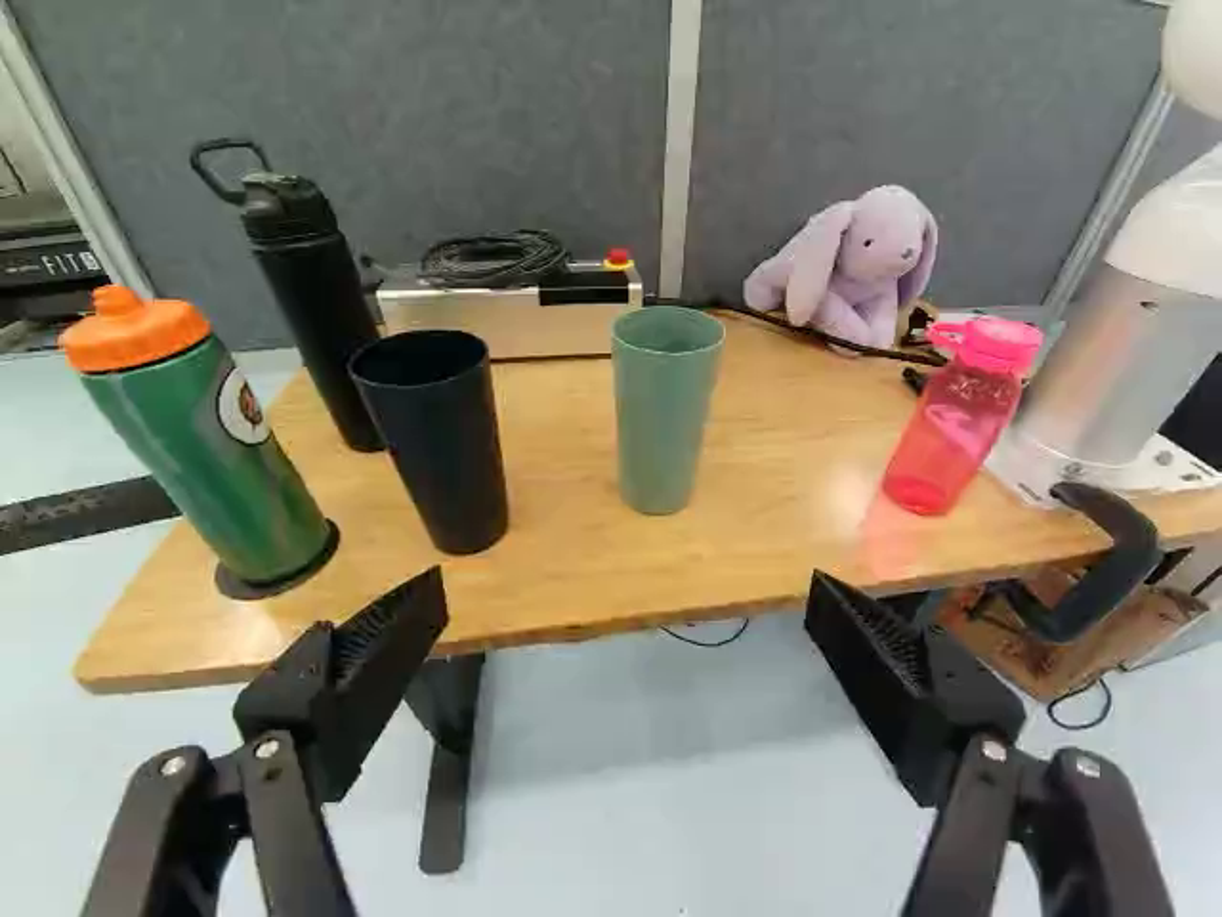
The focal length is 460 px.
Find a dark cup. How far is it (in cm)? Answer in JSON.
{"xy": [440, 425], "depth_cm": 29.4}
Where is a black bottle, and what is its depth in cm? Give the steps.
Location: (298, 247)
Edge pixels: (278, 302), (352, 261)
Size in the image = sqrt((352 - 278)**2 + (302 - 261)**2) = 85 px
Actual size ~ 6.9 cm
Depth = focal length * actual size / size in the image = 460 * 6.9 / 85 = 37.3 cm
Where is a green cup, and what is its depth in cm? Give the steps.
Location: (659, 472)
Edge pixels: (668, 306), (668, 512)
Size in the image = 512 - 306 = 206 px
Actual size ~ 17.8 cm
Depth = focal length * actual size / size in the image = 460 * 17.8 / 206 = 39.7 cm
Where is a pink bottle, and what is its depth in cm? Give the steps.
Location: (969, 400)
Edge pixels: (927, 512), (991, 318)
Size in the image = sqrt((991 - 927)**2 + (512 - 318)**2) = 204 px
Actual size ~ 17.2 cm
Depth = focal length * actual size / size in the image = 460 * 17.2 / 204 = 38.8 cm
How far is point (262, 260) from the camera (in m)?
0.365
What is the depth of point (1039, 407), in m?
0.479
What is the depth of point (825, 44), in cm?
64.1
